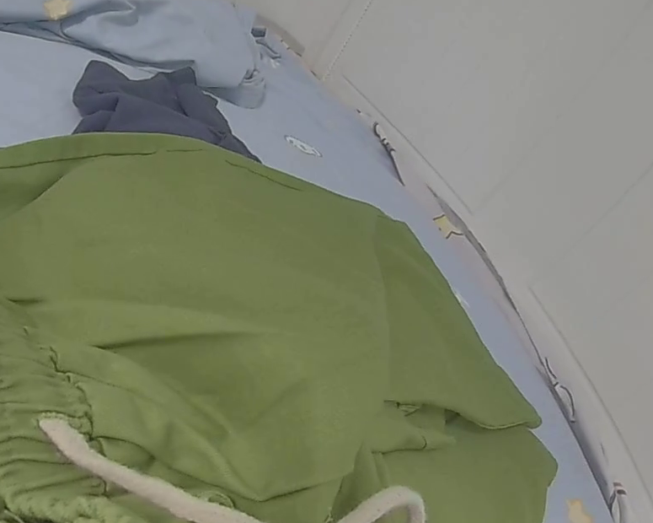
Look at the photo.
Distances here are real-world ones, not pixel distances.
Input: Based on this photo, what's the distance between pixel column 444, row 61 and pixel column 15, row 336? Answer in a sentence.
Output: From pixel column 444, row 61 to pixel column 15, row 336 it is 76.2 cm.
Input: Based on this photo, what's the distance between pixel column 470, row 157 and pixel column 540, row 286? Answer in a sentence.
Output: From pixel column 470, row 157 to pixel column 540, row 286 it is 22.4 cm.
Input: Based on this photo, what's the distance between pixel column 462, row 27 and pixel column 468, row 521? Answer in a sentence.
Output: From pixel column 462, row 27 to pixel column 468, row 521 it is 71.4 cm.
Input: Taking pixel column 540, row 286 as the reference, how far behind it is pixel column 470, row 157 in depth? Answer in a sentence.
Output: With pixel column 540, row 286 set to zero depth, pixel column 470, row 157 sits at 13.7 cm.
